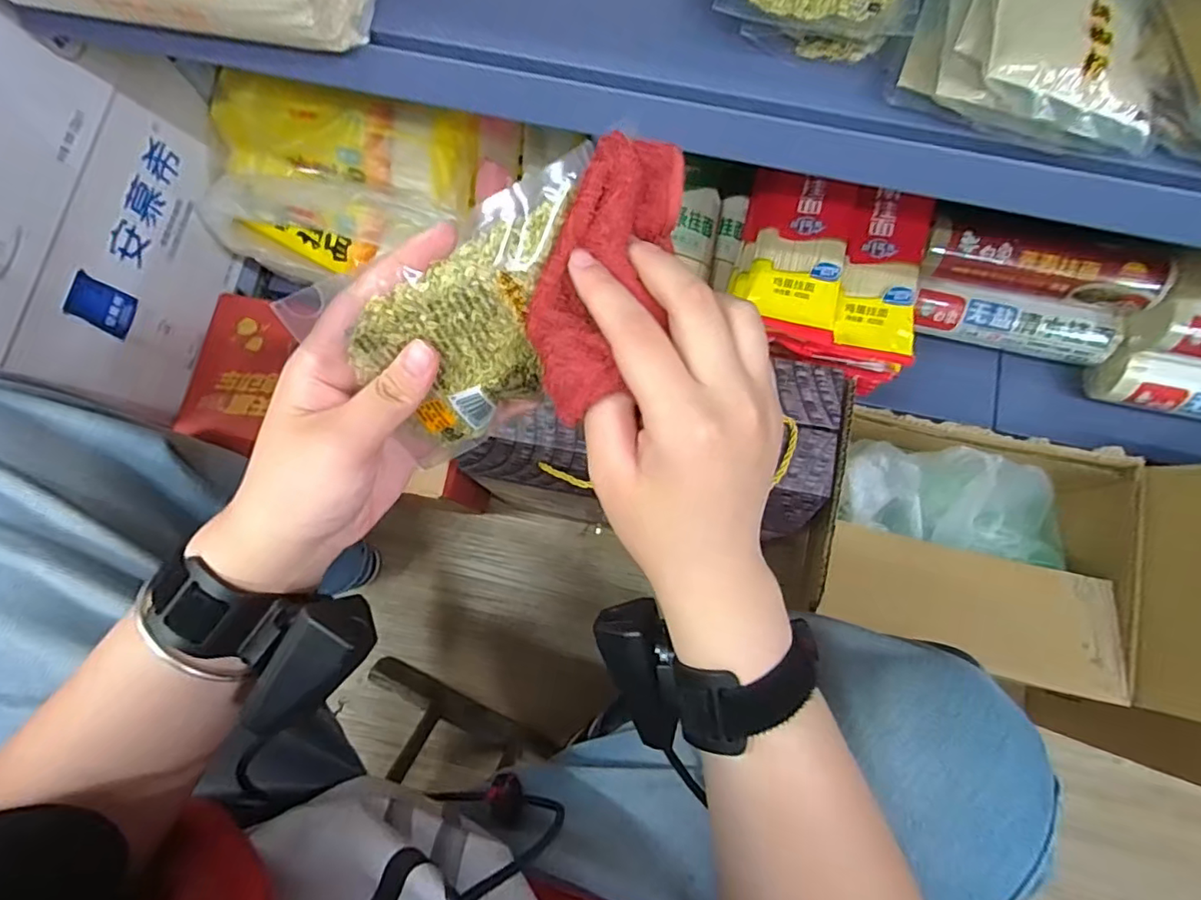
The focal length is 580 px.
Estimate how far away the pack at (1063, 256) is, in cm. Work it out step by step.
Edge pixels: (930, 240), (1170, 282)
Real span ≈ 26.3 cm
Span in pixels = √((1170 - 930)² + (282 - 240)²) = 244 px
Depth = focal length · real span / span in pixels = 580 · 26.3 / 244 = 62.5 cm
